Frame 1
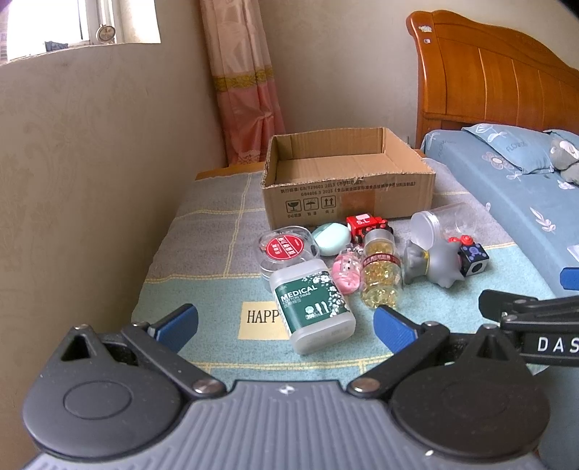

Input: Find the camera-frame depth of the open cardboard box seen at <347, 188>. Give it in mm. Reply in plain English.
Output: The distance from the camera to the open cardboard box seen at <347, 188> is 355 millimetres.
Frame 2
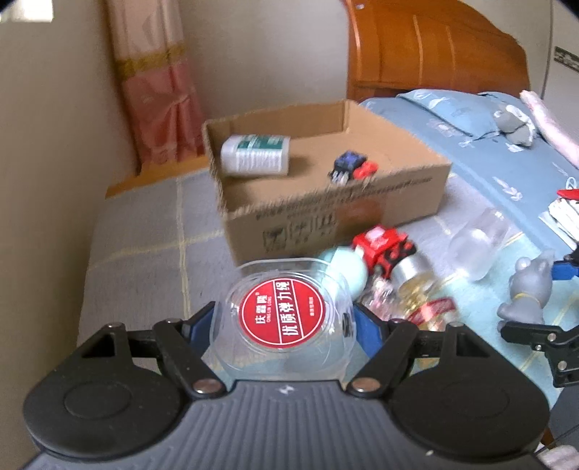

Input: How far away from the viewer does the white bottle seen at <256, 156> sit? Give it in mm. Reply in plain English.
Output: In this image, the depth of the white bottle seen at <256, 156> is roughly 313 millimetres.
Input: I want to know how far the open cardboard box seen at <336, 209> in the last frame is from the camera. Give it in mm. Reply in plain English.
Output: The camera is separated from the open cardboard box seen at <336, 209> in the last frame by 237 millimetres.
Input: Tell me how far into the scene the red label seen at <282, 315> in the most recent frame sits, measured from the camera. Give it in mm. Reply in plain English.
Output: The distance from the camera to the red label seen at <282, 315> in the most recent frame is 116 millimetres.
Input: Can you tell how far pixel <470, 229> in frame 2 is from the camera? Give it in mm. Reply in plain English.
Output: Relative to the camera, pixel <470, 229> in frame 2 sits at a depth of 221 millimetres.
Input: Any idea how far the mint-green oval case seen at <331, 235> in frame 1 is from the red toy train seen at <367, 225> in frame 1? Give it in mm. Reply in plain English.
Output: The estimated distance from the red toy train seen at <367, 225> in frame 1 to the mint-green oval case seen at <331, 235> in frame 1 is 52 millimetres.
